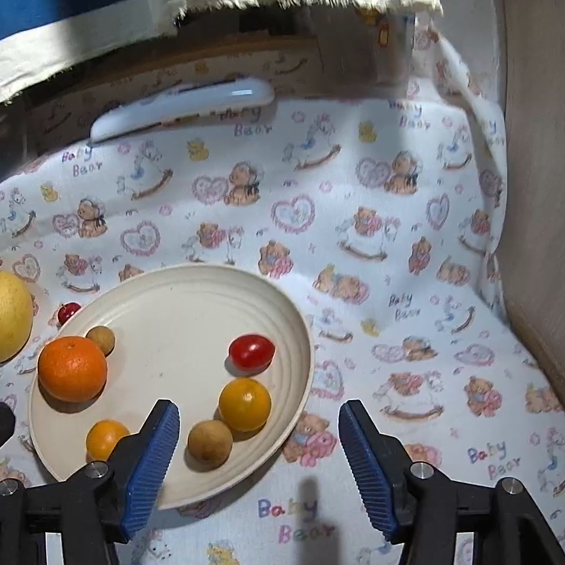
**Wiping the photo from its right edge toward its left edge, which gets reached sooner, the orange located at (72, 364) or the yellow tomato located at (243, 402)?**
The yellow tomato.

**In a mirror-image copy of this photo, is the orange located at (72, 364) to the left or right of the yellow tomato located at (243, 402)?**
Right.

